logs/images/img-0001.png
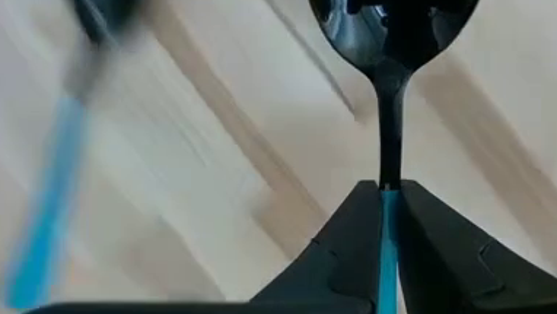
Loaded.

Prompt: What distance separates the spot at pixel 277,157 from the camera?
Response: Roughly 19.1 centimeters.

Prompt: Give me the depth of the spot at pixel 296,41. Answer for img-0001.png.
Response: Roughly 18.2 centimeters.

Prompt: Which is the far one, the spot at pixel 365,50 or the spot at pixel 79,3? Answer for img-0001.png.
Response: The spot at pixel 79,3.

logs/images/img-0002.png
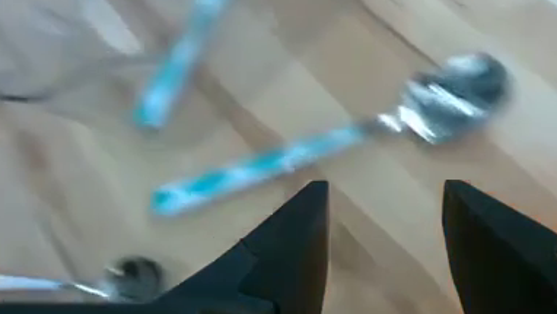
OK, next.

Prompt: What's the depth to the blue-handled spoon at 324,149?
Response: Roughly 26.2 centimeters.

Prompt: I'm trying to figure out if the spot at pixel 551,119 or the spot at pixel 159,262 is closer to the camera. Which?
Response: The spot at pixel 551,119.

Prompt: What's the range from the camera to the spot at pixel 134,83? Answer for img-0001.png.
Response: Roughly 20.2 centimeters.

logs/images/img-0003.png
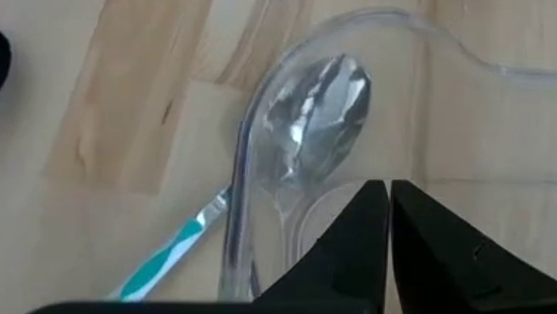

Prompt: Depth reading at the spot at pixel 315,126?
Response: Roughly 19.4 centimeters.

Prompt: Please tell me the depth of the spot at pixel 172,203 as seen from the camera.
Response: Roughly 18.7 centimeters.

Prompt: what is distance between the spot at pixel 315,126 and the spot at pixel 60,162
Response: Roughly 9.7 centimeters.

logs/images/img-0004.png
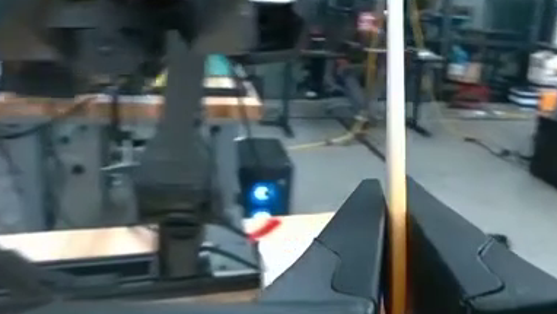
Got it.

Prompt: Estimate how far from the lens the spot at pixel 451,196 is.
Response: Roughly 306.0 centimeters.

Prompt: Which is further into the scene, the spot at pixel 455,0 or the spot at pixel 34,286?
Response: The spot at pixel 455,0.

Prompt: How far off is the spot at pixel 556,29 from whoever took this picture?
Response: Roughly 444.4 centimeters.

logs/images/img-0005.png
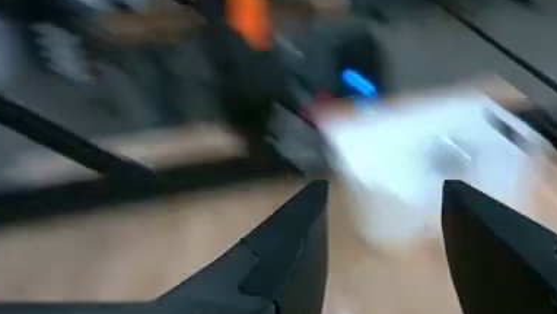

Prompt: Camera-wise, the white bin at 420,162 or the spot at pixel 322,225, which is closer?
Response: The spot at pixel 322,225.

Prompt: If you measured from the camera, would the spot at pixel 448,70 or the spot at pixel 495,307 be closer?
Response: The spot at pixel 495,307.

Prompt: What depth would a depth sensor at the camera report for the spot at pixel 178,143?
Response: Roughly 75.6 centimeters.

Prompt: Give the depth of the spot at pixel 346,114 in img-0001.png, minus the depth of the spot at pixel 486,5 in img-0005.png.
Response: -396.4 centimeters.

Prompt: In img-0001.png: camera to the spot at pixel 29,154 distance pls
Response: Roughly 21.8 centimeters.

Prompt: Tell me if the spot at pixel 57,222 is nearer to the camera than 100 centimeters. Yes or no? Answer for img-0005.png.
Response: Yes.

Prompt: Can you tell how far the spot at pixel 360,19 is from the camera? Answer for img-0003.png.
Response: Roughly 20.8 centimeters.

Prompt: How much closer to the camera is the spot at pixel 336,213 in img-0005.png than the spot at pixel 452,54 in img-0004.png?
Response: 425.8 centimeters.

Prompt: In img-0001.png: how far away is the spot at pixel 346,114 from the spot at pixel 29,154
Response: Roughly 13.6 centimeters.

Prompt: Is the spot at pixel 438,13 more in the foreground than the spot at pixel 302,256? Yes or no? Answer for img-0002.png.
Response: No.

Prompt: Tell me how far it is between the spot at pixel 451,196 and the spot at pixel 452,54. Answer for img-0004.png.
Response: Roughly 229.9 centimeters.

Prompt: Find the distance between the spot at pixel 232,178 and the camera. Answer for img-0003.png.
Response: Roughly 18.9 centimeters.

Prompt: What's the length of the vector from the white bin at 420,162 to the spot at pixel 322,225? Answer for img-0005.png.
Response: Roughly 50.9 centimeters.

